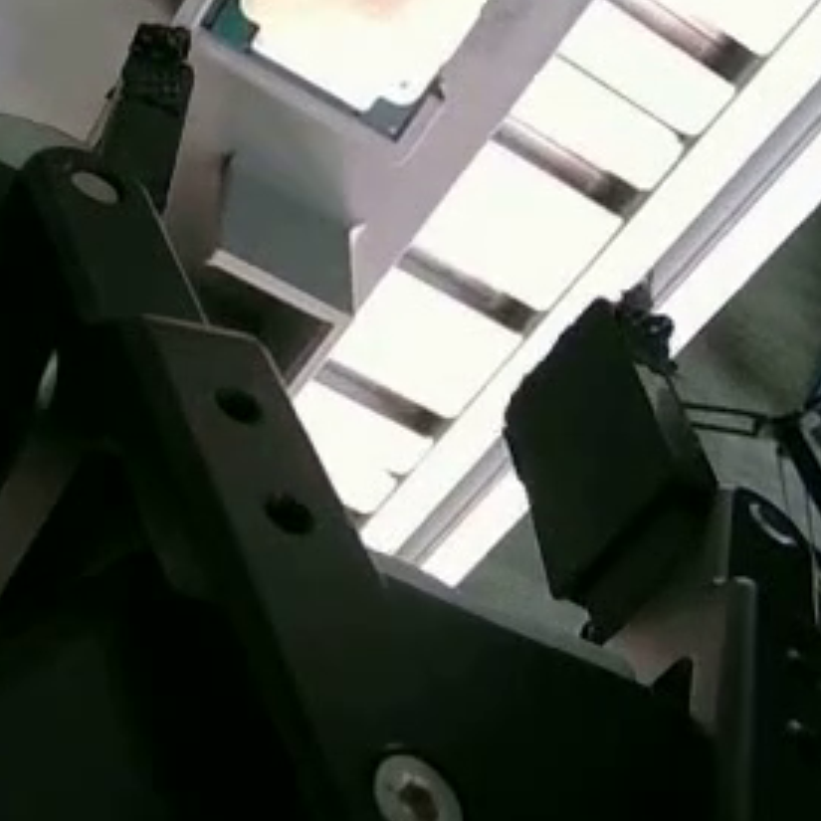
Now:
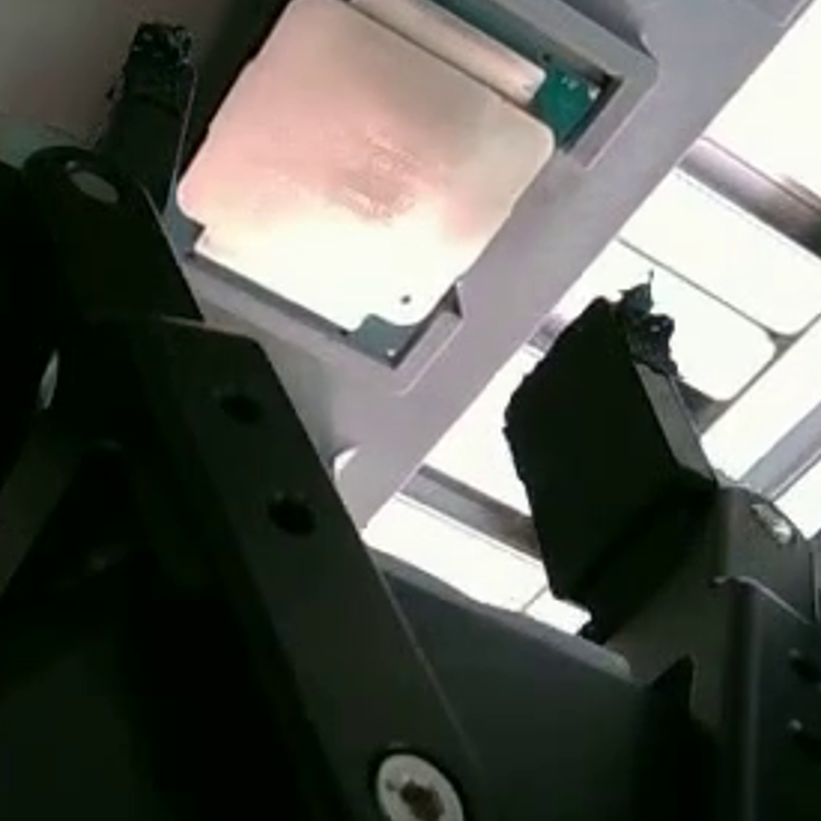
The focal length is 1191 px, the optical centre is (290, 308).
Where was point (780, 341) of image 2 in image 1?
[686, 141]
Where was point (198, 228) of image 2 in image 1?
[254, 29]
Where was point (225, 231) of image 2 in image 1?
[272, 33]
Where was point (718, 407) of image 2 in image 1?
[642, 197]
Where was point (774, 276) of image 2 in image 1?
[680, 88]
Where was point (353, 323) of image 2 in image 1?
[365, 106]
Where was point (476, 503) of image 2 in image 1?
[459, 286]
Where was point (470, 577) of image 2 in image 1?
[454, 344]
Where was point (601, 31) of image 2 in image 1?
out of view
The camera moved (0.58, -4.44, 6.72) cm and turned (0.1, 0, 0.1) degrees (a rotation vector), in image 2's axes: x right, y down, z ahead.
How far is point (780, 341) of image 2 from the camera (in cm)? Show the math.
Match in image 1: (686, 141)
Lens distortion: small
Corrected for the turn = (686, 141) rotated by (-0.1, 0, -0.1) degrees = (686, 142)
Parallax in y = 142 - 341 = -199 px
Pixels from centre = 142 - 308 = -166 px
Depth = (focal length · move down - pixels from centre · move ahead) / parallax = (1191 · (-4.44) - (-166) · 6.72) / (-199) = (-5288.04 - (-1115.52)) / (-199) = -4172.52 / (-199) = 21.0 cm
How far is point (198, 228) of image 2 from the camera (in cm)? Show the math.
Match in image 1: (254, 29)
Lens distortion: small
Corrected for the turn = (254, 29) rotated by (-0.1, 0, -0.1) degrees = (254, 31)
Parallax in y = 31 - 228 = -197 px
Pixels from centre = 31 - 308 = -277 px
Depth = (focal length · move down - pixels from centre · move ahead) / parallax = (1191 · (-4.44) - (-277) · 6.72) / (-197) = (-5288.04 - (-1861.44)) / (-197) = -3426.6 / (-197) = 17.4 cm
